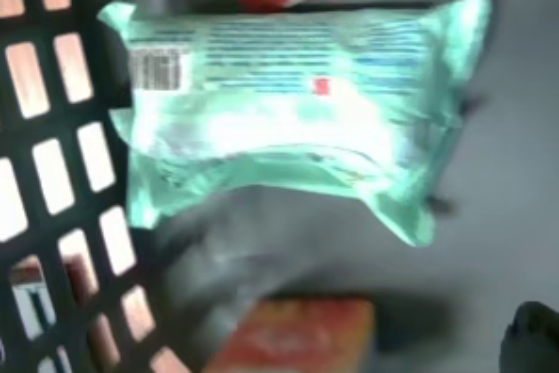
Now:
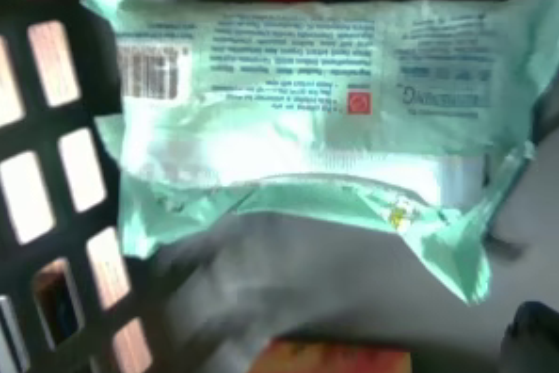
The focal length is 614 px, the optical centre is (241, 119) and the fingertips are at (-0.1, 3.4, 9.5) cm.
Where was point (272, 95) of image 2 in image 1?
[255, 82]
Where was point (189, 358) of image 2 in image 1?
[185, 322]
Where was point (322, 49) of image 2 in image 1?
[292, 47]
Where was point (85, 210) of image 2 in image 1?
[99, 190]
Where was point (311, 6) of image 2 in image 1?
[283, 15]
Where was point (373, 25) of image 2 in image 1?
[331, 28]
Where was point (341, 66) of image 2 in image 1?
[307, 59]
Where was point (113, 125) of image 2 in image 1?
[123, 116]
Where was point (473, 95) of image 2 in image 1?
[408, 78]
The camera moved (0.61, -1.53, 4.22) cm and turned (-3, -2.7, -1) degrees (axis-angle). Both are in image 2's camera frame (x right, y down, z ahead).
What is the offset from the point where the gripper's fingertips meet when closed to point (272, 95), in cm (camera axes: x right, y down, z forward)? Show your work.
In image 1: (255, 82)
Lens distortion: small
Without the rotation = (255, 82) rotated by (3, 2.7, 1) degrees = (285, 50)
Parallax in y = 50 - 95 = -45 px
Pixels from centre = 50 - 119 = -69 px
Depth = (focal length * move down - pixels from centre * move ahead) / parallax = (614 * (-1.53) - (-69) * 4.22) / (-45) = (-939.42 - (-291.18)) / (-45) = -648.24 / (-45) = 14.4 cm
Right of the camera = (x - centre x) * depth / focal length = (272 - 241) * 14.4 / 614 = 0.7 cm
Down from the camera = (y - centre y) * depth / focal length = (95 - 119) * 14.4 / 614 = -0.6 cm
Offset = (right, down, depth) - fingertips = (0.7, -0.6, 14.4) - (-0.1, 3.4, 9.5) = (0.8, -4.0, 4.9) cm
Between the fingers? no
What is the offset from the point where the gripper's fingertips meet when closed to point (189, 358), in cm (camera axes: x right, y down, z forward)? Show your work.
In image 1: (185, 322)
Lens distortion: small
Without the rotation = (185, 322) rotated by (3, 2.7, 1) degrees = (212, 286)
Parallax in y = 286 - 358 = -72 px
Pixels from centre = 286 - 119 = 167 px
Depth = (focal length * move down - pixels from centre * move ahead) / parallax = (614 * (-1.53) - 167 * 4.22) / (-72) = (-939.42 - 704.74) / (-72) = -1644.16 / (-72) = 22.8 cm
Right of the camera = (x - centre x) * depth / focal length = (189 - 241) * 22.8 / 614 = -1.9 cm
Down from the camera = (y - centre y) * depth / focal length = (358 - 119) * 22.8 / 614 = 8.9 cm
Offset = (right, down, depth) - fingertips = (-1.9, 8.9, 22.8) - (-0.1, 3.4, 9.5) = (-1.8, 5.5, 13.3) cm
Between the fingers? no
